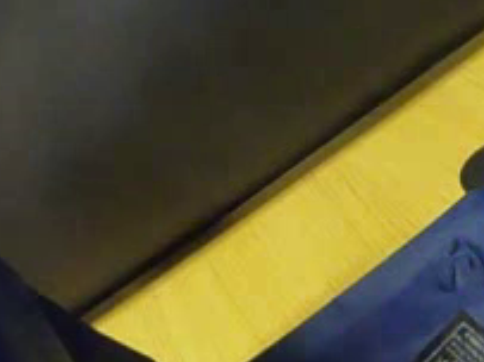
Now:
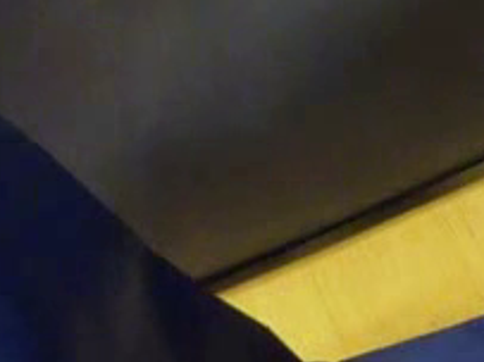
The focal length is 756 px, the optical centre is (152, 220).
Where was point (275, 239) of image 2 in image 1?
[168, 235]
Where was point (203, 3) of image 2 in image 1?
[36, 21]
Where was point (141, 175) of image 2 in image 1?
[21, 195]
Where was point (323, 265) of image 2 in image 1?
[220, 251]
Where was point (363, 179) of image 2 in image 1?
[238, 162]
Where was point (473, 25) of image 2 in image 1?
out of view
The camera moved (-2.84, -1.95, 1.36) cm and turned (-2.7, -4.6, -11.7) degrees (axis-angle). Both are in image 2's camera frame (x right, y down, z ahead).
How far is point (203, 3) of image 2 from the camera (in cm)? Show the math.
In image 1: (36, 21)
Lens distortion: too large to triangulate
Depth: about 35.7 cm
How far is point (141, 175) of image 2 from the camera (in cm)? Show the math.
In image 1: (21, 195)
Lens distortion: too large to triangulate
Depth: about 42.3 cm
